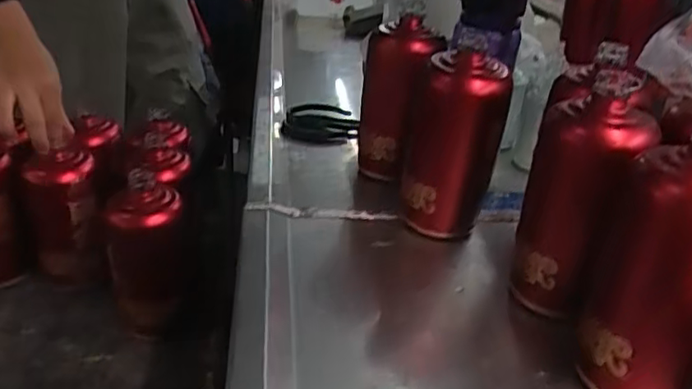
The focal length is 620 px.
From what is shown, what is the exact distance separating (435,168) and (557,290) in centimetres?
15.6

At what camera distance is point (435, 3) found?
92.0 cm

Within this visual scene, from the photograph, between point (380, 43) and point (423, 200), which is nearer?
point (423, 200)

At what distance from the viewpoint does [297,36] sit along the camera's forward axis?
1.38 metres

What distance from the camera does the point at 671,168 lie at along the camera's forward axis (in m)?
0.36

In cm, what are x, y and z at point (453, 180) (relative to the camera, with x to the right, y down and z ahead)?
(9.8, -1.2, 56.6)

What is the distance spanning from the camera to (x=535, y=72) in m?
0.85

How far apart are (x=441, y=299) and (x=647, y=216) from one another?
0.19m

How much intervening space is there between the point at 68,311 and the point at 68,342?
43 mm

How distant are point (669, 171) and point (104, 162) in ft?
2.17

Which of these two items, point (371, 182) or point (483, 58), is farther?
point (371, 182)

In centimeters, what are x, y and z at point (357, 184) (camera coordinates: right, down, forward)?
(1.3, -1.2, 73.2)

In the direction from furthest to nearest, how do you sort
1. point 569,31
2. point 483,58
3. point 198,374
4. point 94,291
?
point 569,31
point 94,291
point 198,374
point 483,58

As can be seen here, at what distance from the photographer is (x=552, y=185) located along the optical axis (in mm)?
468

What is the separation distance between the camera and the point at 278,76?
1150 mm

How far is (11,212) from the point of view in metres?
0.71

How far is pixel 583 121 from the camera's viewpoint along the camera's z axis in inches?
17.65

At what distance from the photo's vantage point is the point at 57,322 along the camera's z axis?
0.69 m

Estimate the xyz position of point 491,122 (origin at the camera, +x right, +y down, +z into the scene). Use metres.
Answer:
(0.131, -0.065, 0.555)

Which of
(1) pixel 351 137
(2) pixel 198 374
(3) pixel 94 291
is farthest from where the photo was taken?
(1) pixel 351 137

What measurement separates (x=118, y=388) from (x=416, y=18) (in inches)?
19.24

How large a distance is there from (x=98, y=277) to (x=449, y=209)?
1.382ft

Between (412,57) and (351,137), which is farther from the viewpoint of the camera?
(351,137)
